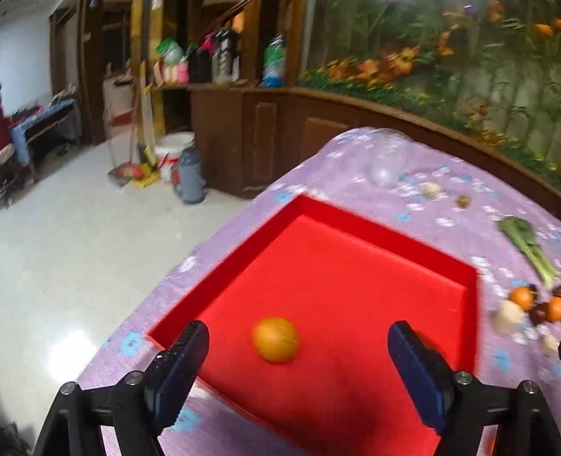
(1) Can you tell how far the point at x=353, y=337 is from the camera?
A) 10.7 centimeters
B) 19.9 centimeters
C) 5.7 centimeters
Solution: B
(2) which is nearer, the point at x=174, y=96 or the point at x=91, y=262
A) the point at x=174, y=96
B) the point at x=91, y=262
Solution: B
(3) Which sits in front relative to the camera, the point at x=327, y=196 or the point at x=488, y=197?
A) the point at x=488, y=197
B) the point at x=327, y=196
Solution: B
(4) In terms of distance from the camera, does the point at x=364, y=67 exceed the point at x=315, y=228?
A) Yes
B) No
Solution: A
(5) Between the point at x=315, y=228 and the point at x=327, y=196, what's the distance?
A) 8.1 centimeters
B) 17.5 centimeters
C) 3.7 centimeters
D) 37.9 centimeters
Solution: A
